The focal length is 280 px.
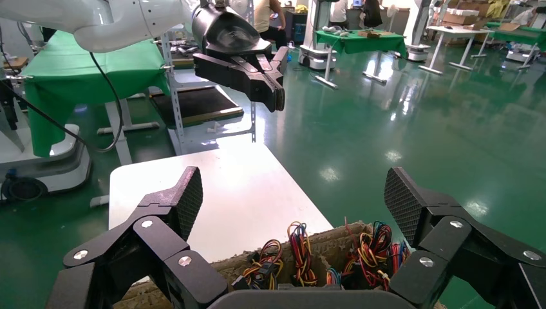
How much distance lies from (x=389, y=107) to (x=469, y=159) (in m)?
0.971

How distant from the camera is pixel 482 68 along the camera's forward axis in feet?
13.096

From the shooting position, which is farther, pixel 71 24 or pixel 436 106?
pixel 436 106

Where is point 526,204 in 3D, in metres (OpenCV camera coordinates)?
(1.521, 0.283, 1.683)

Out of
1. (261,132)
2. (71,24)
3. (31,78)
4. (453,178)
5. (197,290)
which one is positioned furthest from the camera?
(261,132)

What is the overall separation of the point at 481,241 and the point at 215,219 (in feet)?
2.316

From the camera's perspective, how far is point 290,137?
2335 millimetres

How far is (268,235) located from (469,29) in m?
5.038

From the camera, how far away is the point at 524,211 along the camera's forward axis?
1.635m

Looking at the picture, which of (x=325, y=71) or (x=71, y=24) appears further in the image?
(x=325, y=71)

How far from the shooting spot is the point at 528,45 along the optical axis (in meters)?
4.316

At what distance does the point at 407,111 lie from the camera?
2.747 meters

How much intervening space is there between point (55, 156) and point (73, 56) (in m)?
0.536

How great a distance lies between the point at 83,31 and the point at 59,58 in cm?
109.9

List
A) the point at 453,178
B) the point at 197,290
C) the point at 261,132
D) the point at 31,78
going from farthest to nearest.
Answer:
the point at 261,132 → the point at 453,178 → the point at 31,78 → the point at 197,290

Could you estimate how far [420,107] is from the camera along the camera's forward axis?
2.826m

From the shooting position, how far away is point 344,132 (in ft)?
7.883

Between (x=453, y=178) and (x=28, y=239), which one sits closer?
(x=28, y=239)

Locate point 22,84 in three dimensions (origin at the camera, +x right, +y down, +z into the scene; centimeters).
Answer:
(-97.9, -28.4, 108.0)

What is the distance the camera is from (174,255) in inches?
3.22

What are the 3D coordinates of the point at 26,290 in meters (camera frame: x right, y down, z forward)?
(-1.020, 0.547, 1.146)

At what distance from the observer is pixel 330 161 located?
6.693ft

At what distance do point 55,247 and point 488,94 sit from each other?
13.365 feet
